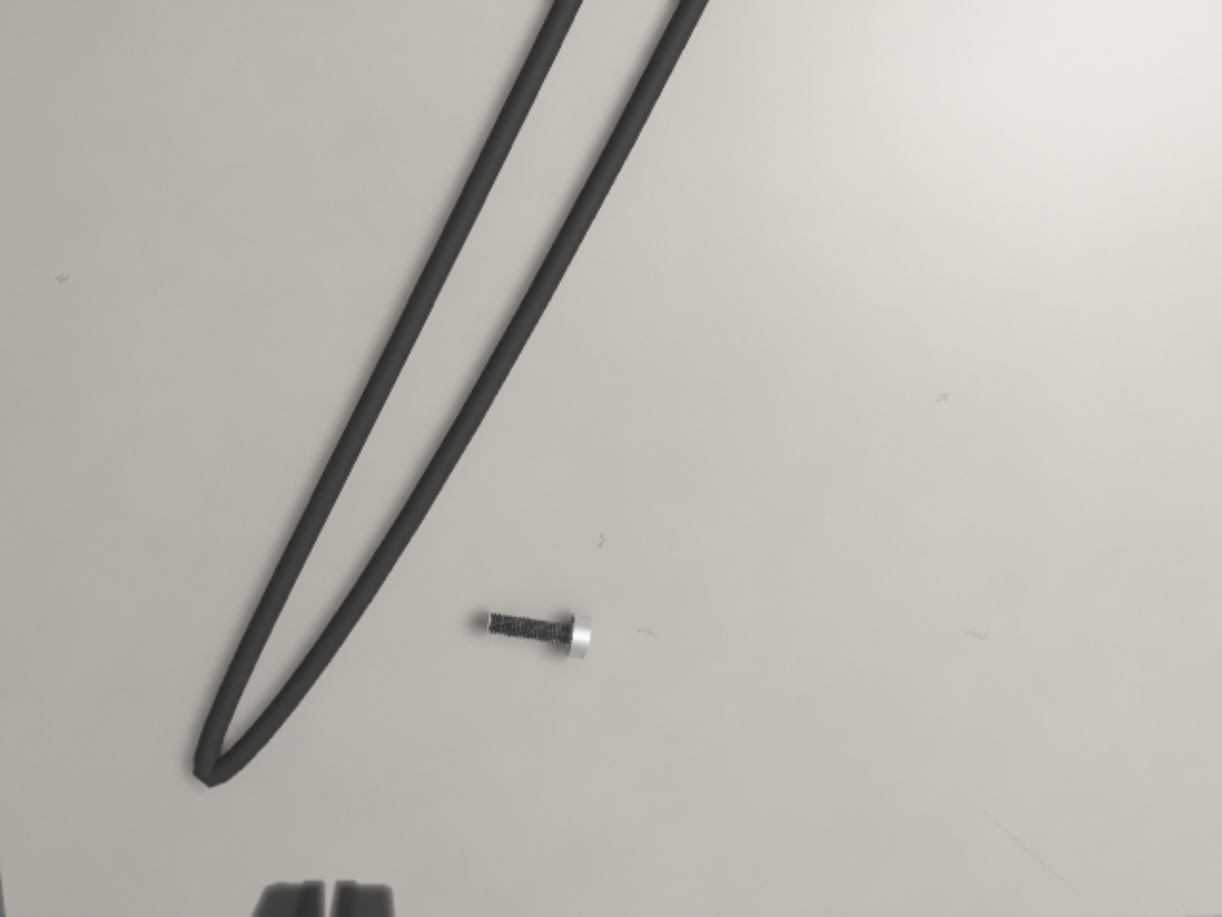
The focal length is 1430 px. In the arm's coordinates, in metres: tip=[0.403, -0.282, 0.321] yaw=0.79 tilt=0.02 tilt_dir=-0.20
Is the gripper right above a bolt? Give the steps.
Bolt: at (547, 631)
Where the gripper would land: (409, 388)
Offset right in the picture ≈ 0.036 m
Offset up in the picture ≈ -0.062 m
Picture right, in the arm's axes = (cos(yaw), sin(yaw)) = (cos(0.79), sin(0.79)) = (0.704, 0.710)
Picture up, in the arm's axes = (-sin(yaw), cos(yaw)) = (-0.710, 0.704)
Move = offset right × picture right + offset up × picture up = 0.036 × (0.704, 0.710) + (-0.062) × (-0.710, 0.704) = (0.069, -0.018) m
Target = tip + move = (0.403, -0.282) + (0.069, -0.018) = (0.472, -0.300) m
Distance to move = √(0.069² + (-0.018)²) = 0.071 m
Lined up (within 0.02 m)? 0.071 ≥ 0.02, so no
